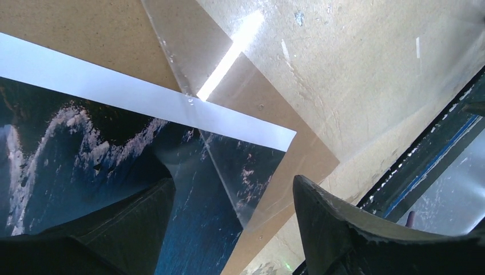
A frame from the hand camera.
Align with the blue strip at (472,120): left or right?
The answer is right.

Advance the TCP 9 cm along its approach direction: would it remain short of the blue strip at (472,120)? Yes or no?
Yes

